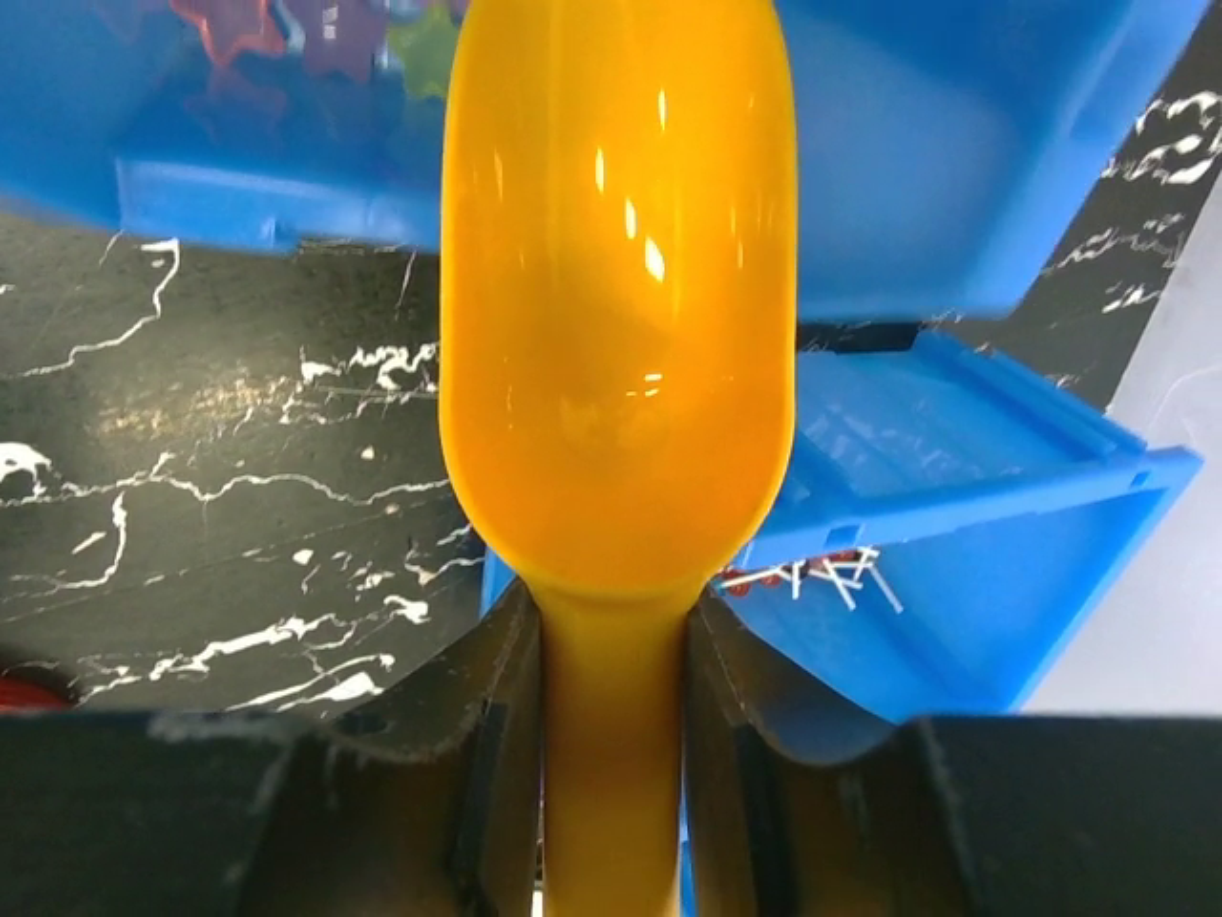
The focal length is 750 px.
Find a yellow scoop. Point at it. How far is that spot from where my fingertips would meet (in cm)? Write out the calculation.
Where the fingertips would meet: pixel (609, 564), depth ≈ 14.9 cm
Yellow scoop: pixel (621, 172), depth ≈ 10.7 cm
Forward = object depth − fingertip depth = 10.7 − 14.9 = -4.2 cm
Right of the fingertips ≈ 0.2 cm
Down from the fingertips ≈ -6.2 cm
Straight-line distance = √(forward² + right² + down²) = √((-4.2)² + 0.2² + (-6.2)²) = 7.5 cm
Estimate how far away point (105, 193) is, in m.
0.127
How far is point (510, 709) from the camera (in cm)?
9.0
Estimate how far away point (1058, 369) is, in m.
0.400
